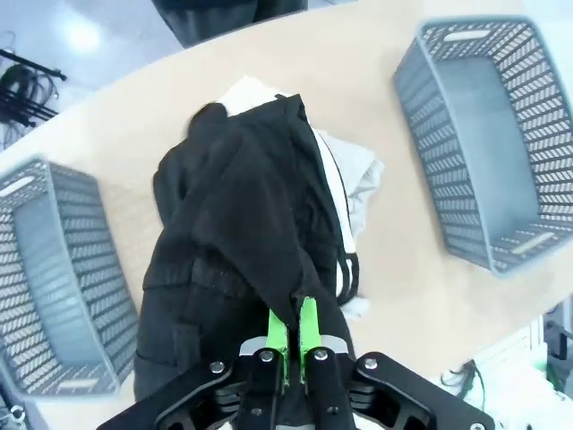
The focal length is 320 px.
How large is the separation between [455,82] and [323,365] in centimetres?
46.9

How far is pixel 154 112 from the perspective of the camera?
1.366 feet

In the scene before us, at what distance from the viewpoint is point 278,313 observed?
13.0 centimetres

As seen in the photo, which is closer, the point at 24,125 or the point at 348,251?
the point at 348,251

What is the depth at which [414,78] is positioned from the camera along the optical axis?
344 mm

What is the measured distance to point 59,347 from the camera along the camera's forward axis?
1.380 ft

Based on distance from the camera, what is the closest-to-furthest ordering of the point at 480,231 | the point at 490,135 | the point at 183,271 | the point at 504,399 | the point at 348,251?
the point at 183,271 → the point at 480,231 → the point at 348,251 → the point at 490,135 → the point at 504,399

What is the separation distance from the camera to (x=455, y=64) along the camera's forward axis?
411 millimetres

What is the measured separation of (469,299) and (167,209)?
0.444m

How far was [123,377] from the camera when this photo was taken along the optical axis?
1.047ft

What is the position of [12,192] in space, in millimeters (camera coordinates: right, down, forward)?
(-395, -35, 346)

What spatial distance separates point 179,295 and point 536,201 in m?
0.542

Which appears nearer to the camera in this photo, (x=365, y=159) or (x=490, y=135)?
(x=365, y=159)

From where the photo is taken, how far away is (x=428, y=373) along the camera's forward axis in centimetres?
42.8

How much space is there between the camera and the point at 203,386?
8.7 cm

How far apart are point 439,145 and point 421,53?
110mm

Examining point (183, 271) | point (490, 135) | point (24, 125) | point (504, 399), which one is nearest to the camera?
point (183, 271)

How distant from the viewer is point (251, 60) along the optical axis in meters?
0.415

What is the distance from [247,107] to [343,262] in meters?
0.206

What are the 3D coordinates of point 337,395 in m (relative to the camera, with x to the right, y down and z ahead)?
(0.015, 0.052, 0.083)

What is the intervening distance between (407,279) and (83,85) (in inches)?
64.51

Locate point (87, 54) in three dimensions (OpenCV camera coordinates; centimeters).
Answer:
(-101.8, -83.3, 129.3)

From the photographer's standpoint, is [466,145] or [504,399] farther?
[504,399]
